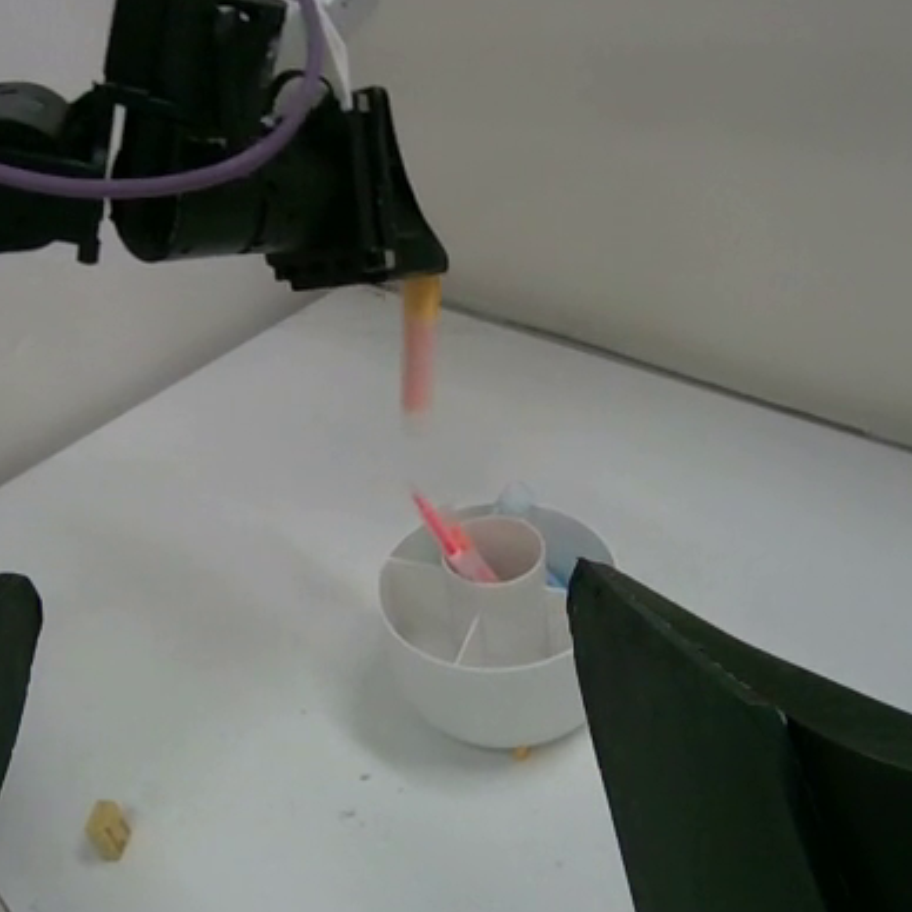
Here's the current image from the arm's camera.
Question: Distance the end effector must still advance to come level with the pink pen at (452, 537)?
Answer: approximately 244 mm

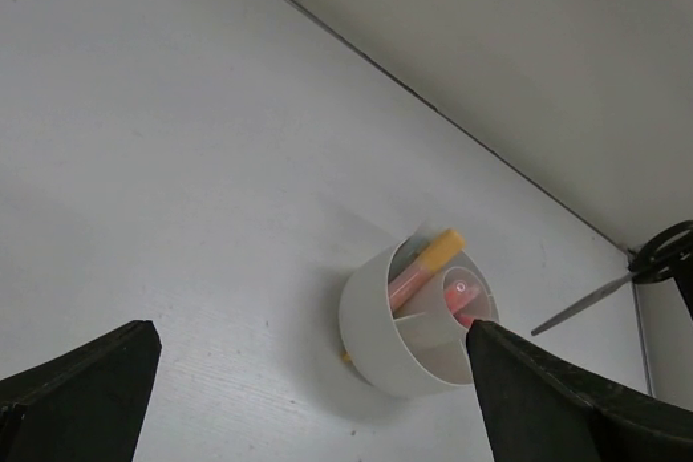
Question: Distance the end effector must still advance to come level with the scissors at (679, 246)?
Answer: approximately 206 mm

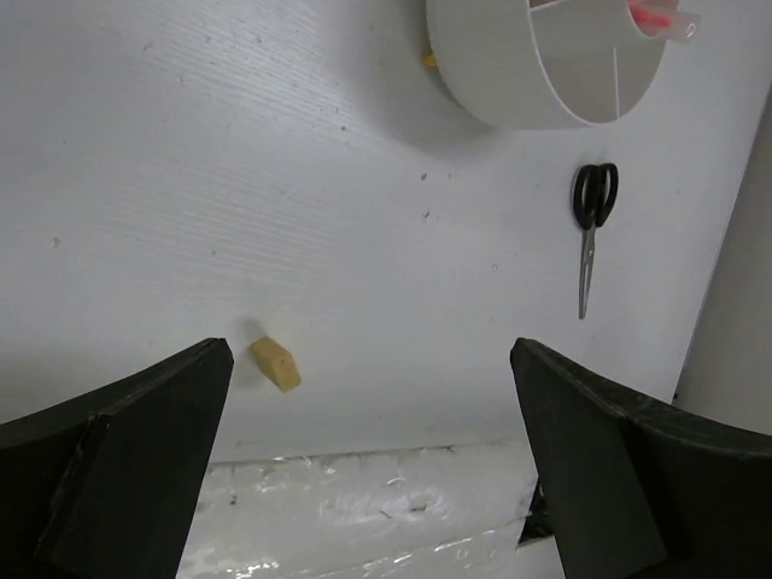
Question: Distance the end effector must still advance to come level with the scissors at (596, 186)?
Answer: approximately 276 mm

